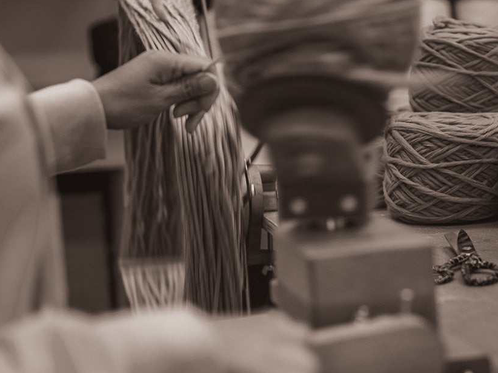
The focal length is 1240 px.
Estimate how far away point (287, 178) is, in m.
1.195
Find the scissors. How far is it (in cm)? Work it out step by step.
Pixel: (466, 263)
Endpoints: (444, 238), (496, 282)
Span in pixels = √((496 - 444)² + (282 - 238)²) = 68 px
Physical span ≈ 8.7 cm
Depth = focal length · physical span / span in pixels = 1240 · 8.7 / 68 = 158.6 cm
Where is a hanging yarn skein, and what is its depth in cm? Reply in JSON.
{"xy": [180, 173], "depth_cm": 158.5}
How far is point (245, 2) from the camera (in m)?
1.171
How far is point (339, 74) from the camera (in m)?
1.167
